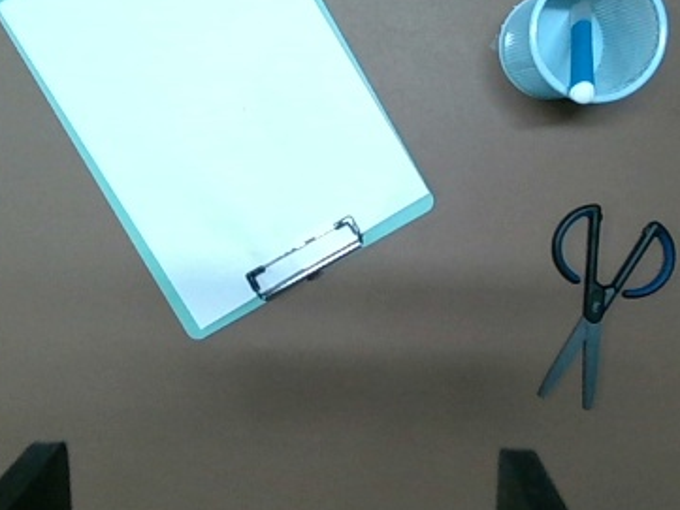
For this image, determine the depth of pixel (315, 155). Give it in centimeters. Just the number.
56.0
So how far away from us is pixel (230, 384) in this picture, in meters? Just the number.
0.592
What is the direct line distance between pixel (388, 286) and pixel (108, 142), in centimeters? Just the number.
24.6
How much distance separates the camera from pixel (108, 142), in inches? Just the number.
22.0
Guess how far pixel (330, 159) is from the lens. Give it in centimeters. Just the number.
56.1
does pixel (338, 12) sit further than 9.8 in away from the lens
yes
